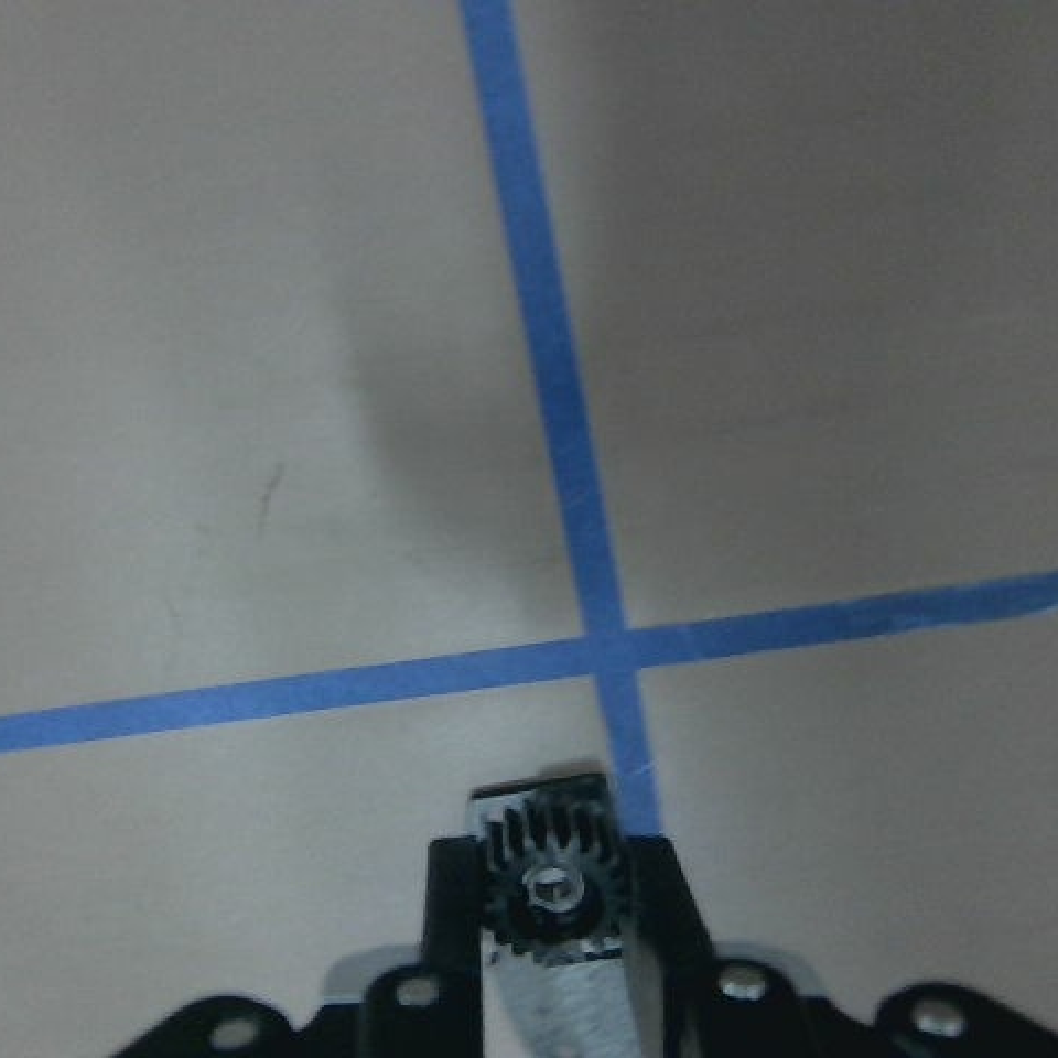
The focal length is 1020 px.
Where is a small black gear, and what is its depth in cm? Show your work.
Location: (556, 854)
Endpoints: (489, 877), (627, 874)
Size in pixels = √((627 − 489)² + (877 − 874)²) = 138 px
Physical size ≈ 2.0 cm
Distance from the camera = focal length × physical size / size in pixels = 1020 × 2.0 / 138 = 14.8 cm
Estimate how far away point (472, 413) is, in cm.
22.6
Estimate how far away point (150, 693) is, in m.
0.251
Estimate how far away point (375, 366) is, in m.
0.225
